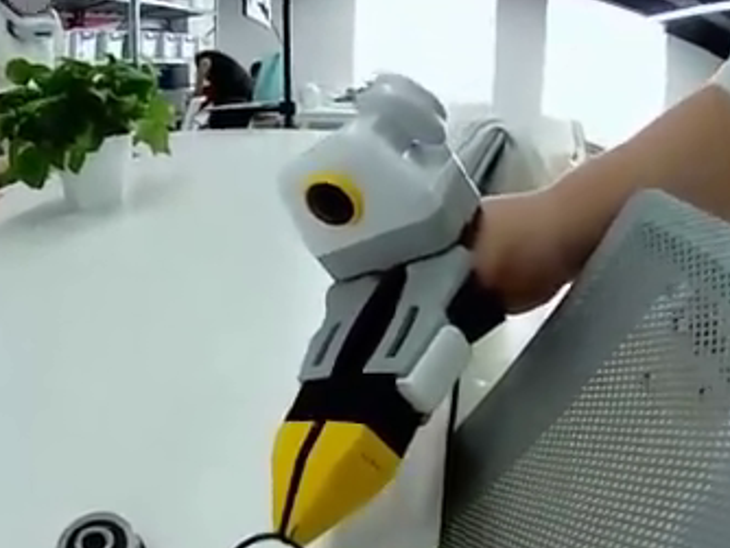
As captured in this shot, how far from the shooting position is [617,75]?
456.3 centimetres

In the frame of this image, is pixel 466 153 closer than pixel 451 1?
Yes

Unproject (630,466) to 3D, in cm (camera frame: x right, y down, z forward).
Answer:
(11.0, 7.1, 15.3)

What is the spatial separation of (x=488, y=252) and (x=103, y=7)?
382.2cm

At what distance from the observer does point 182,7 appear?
349.3cm

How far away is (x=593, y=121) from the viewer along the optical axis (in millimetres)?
4799

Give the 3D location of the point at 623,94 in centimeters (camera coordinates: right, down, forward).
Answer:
(307.0, -225.4, 460.5)

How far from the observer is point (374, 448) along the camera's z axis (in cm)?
15.2

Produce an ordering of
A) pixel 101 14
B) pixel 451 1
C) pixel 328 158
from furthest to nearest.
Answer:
pixel 451 1
pixel 101 14
pixel 328 158

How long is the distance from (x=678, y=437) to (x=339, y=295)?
0.17 metres

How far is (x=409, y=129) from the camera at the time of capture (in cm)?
19.3

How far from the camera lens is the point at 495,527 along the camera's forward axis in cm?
19.7

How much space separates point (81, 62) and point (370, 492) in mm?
843

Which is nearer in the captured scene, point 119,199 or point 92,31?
point 119,199

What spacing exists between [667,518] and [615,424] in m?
0.05

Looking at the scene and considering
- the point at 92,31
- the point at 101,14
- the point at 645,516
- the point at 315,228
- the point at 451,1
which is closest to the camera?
the point at 645,516

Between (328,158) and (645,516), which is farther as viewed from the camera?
(328,158)

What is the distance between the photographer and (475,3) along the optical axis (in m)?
4.70

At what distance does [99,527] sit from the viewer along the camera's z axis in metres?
0.16

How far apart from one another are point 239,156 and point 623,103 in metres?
5.19

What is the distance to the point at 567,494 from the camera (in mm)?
172

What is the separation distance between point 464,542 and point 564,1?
6006 mm

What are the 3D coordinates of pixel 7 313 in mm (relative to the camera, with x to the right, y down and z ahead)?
(-370, 24, 378)
